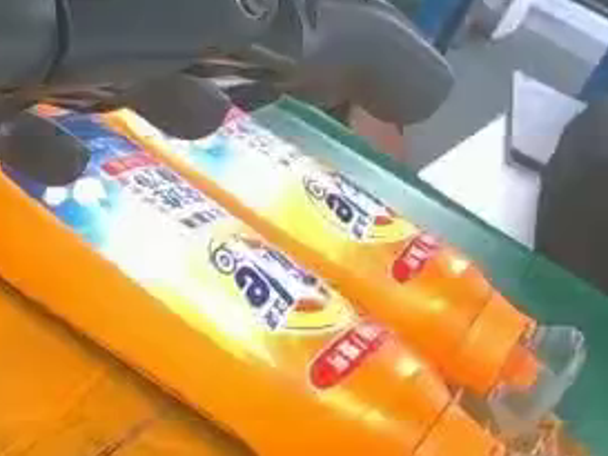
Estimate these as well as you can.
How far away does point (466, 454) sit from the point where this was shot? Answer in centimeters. Depth: 36.0 centimeters.
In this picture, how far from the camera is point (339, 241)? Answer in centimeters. It's about 47.0 centimeters away.
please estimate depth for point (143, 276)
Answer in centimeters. It's 37.5 centimeters away.
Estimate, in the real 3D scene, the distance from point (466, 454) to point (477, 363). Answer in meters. Straight line: 0.113 meters.
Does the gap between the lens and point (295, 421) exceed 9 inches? yes
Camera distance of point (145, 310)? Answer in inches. 14.8 inches or so.
